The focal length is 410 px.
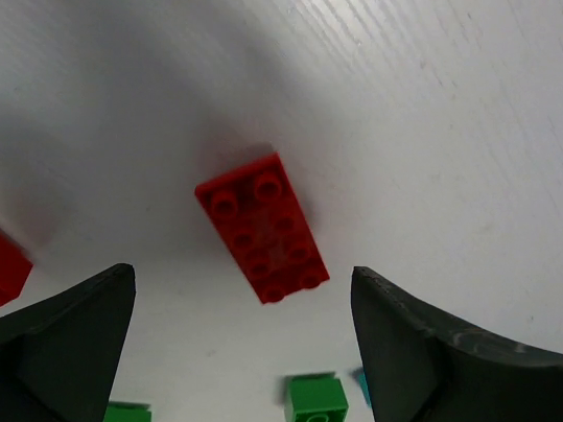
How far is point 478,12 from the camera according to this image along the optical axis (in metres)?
0.143

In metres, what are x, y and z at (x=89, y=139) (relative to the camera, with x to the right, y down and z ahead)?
(-0.068, -0.025, 0.141)

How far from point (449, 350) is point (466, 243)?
142mm

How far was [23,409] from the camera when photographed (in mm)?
76

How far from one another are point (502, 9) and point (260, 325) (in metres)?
0.167

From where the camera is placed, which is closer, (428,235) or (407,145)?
(407,145)

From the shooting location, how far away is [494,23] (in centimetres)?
14.6

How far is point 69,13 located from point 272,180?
0.079 meters

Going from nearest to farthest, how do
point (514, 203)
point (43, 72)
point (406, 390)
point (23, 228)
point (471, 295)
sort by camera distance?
point (406, 390), point (43, 72), point (23, 228), point (514, 203), point (471, 295)

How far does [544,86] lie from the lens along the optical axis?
0.535 feet

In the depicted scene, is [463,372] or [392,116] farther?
[392,116]

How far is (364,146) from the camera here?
0.163 meters

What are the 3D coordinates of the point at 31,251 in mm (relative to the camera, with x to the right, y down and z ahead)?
(-103, 17, 162)

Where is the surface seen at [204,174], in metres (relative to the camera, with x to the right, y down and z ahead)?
(-0.030, -0.014, 0.157)

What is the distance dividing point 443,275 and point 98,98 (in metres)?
0.179

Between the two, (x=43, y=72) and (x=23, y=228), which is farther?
(x=23, y=228)

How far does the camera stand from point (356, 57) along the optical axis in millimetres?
144

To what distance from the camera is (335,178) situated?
16.9 cm

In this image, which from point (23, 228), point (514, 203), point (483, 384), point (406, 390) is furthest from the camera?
point (514, 203)

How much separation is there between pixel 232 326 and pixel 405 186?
0.109 meters

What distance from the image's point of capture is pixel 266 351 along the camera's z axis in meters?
0.224

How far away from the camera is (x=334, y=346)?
0.759 ft

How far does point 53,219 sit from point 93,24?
0.250 ft
